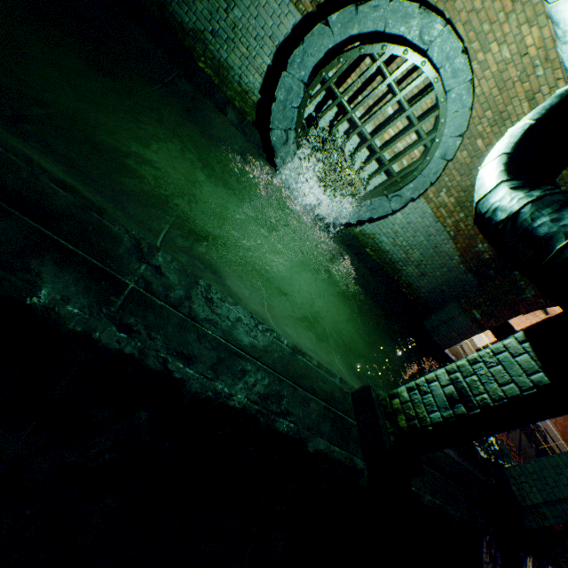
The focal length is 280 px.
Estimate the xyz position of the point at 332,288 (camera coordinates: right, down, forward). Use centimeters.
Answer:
(98, 10, 573)

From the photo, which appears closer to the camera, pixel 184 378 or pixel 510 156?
pixel 184 378

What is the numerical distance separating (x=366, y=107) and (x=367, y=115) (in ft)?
0.44

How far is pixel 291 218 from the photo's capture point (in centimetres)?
566

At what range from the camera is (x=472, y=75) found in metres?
4.56

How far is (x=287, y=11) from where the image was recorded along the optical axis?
4.39 m

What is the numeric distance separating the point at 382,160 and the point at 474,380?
4459mm

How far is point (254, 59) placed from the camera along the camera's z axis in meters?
4.76

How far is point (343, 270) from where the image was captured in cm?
640

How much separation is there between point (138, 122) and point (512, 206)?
166 inches

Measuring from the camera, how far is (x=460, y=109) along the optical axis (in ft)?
15.7

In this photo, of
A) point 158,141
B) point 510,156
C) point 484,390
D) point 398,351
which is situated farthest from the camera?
point 398,351

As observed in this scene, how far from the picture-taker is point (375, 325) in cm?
653

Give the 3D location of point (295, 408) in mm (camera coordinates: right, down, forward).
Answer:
(80, 903, 2057)

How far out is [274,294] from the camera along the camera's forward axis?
3.52 meters

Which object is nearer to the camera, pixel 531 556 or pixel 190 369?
pixel 190 369

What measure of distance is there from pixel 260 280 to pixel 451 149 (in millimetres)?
4521

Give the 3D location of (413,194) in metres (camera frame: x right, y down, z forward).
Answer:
(2.66, -1.84, 5.85)

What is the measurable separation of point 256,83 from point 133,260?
4692 mm

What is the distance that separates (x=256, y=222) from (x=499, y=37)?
4.38 metres

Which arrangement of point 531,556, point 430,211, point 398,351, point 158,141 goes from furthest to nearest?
1. point 398,351
2. point 430,211
3. point 531,556
4. point 158,141

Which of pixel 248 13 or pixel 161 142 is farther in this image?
pixel 248 13

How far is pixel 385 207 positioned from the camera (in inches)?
237
